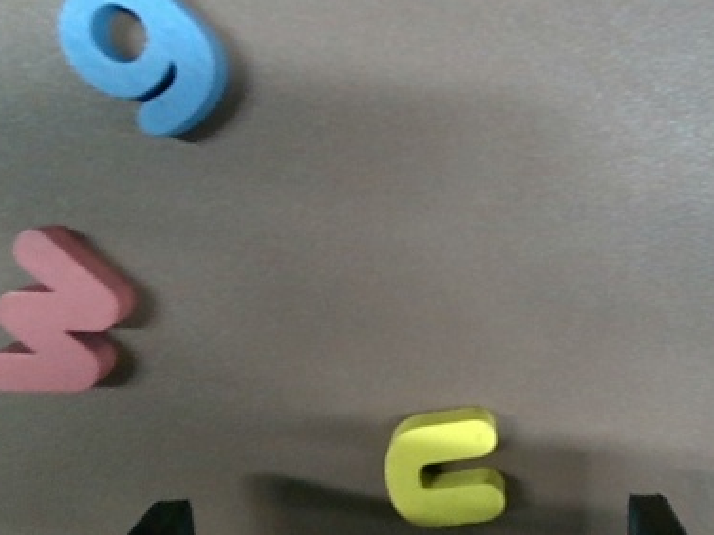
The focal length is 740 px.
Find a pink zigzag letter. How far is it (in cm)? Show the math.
Pixel: (80, 298)
Endpoints: (39, 391), (84, 242)
Span in pixels = √((84 - 39)² + (391 - 242)²) = 156 px
Actual span ≈ 3.2 cm
Distance = focal length · actual span / span in pixels = 740 · 3.2 / 156 = 15.2 cm
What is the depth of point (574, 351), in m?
0.157
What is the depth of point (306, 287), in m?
0.156
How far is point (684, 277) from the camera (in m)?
0.155
